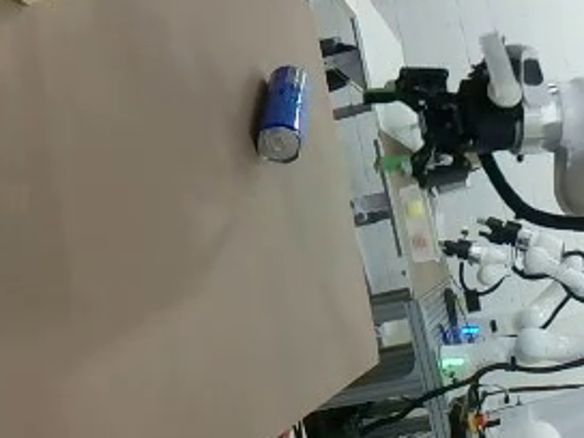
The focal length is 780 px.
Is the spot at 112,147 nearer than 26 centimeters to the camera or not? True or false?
False
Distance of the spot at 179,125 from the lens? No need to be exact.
67 centimeters
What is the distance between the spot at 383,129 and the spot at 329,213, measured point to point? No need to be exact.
186 centimeters
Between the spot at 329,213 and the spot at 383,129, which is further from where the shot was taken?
The spot at 383,129
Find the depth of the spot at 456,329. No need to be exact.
328 centimeters
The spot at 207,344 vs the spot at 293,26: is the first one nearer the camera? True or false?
True
